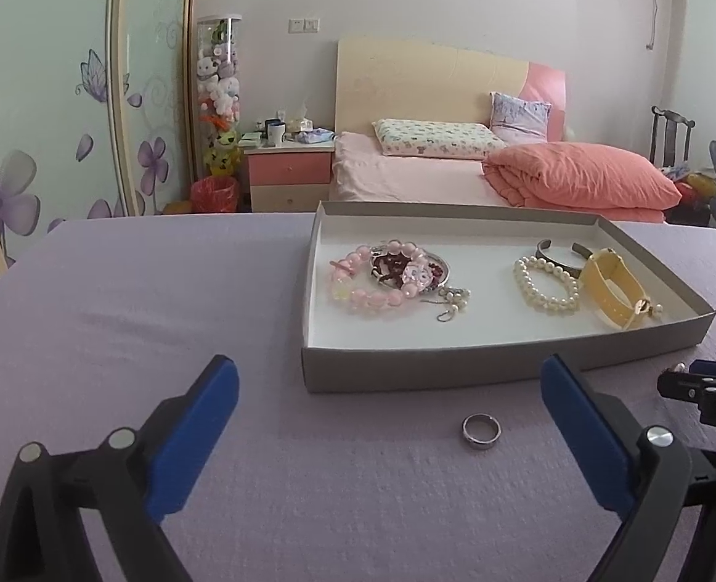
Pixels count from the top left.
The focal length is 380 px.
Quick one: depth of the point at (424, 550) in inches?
5.3
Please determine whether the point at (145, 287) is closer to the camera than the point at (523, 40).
yes
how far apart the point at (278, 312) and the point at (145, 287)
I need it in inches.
4.9
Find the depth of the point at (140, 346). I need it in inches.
9.0
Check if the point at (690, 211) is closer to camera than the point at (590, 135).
yes
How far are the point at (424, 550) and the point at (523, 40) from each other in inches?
101.4
